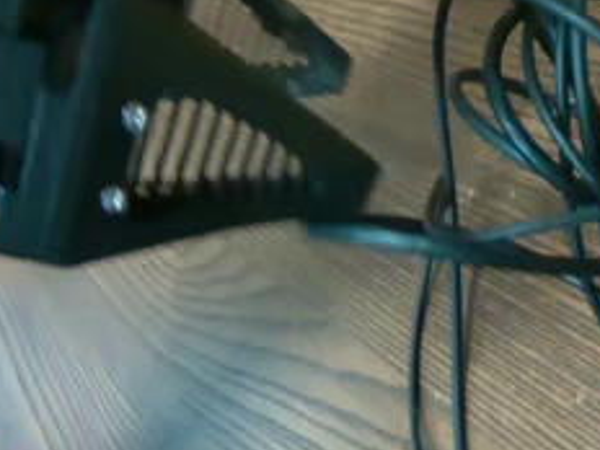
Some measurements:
Estimate depth: the spot at column 9, row 371. I need it in mm. Format: JSON
Answer: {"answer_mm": 741}
Which is nearer to the camera, would you say: the spot at column 583, row 373 or the spot at column 386, row 130? Format: JSON
Answer: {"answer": "spot at column 583, row 373"}
What is the distance between the camera and the spot at column 448, row 363? I need it in mm. Format: JSON
Answer: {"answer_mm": 319}
Check whether the spot at column 420, row 190 lies at a greater depth than the spot at column 267, row 340. Format: JSON
Answer: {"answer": false}
How far apart are the spot at column 448, row 363 and the spot at column 9, row 371 in real space, point to point? I need it in mm. Format: JSON
Answer: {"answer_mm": 515}
Range to the spot at column 293, row 138? I need it in mm. Format: JSON
Answer: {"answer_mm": 207}
